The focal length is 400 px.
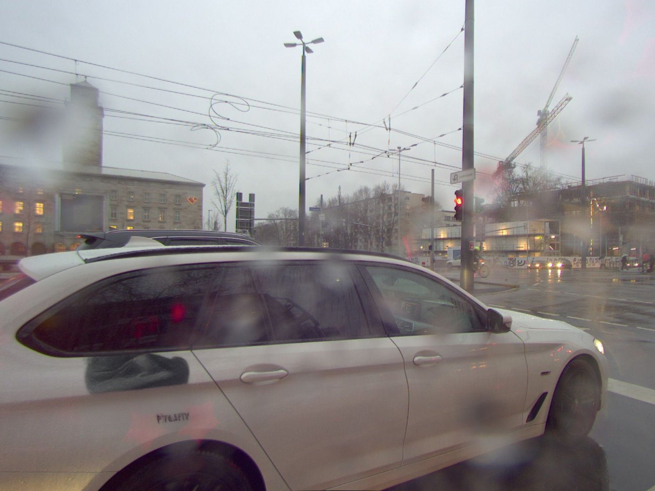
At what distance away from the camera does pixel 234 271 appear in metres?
2.08

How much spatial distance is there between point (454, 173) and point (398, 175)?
2.06m

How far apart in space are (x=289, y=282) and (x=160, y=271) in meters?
0.67

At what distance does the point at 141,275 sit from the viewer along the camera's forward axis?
74.5 inches

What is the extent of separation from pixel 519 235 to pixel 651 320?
73202mm

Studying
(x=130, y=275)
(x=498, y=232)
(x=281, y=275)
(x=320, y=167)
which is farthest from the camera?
(x=498, y=232)

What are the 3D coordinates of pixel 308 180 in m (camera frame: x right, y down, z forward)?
(-1.10, -3.62, 23.31)

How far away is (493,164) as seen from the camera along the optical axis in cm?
1403

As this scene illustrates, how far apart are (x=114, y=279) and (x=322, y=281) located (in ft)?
3.40

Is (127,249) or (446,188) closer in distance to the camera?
(127,249)

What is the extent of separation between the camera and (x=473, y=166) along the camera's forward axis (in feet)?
46.2

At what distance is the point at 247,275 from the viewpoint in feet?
6.91

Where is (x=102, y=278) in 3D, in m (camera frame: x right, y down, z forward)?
(-0.98, 0.14, 1.80)

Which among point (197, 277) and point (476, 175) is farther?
point (476, 175)

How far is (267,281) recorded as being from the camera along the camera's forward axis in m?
2.19

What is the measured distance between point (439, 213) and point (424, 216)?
0.56 meters

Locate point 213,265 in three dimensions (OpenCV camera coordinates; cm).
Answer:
(-57, 10, 207)

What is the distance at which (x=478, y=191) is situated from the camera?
1441 centimetres

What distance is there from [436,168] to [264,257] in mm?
13854

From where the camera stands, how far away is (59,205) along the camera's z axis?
47.1m

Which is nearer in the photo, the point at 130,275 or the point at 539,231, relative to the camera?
the point at 130,275

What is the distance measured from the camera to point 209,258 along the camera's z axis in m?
2.03

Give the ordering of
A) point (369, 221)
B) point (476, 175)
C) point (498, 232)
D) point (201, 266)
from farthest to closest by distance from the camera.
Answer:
point (498, 232) → point (369, 221) → point (476, 175) → point (201, 266)
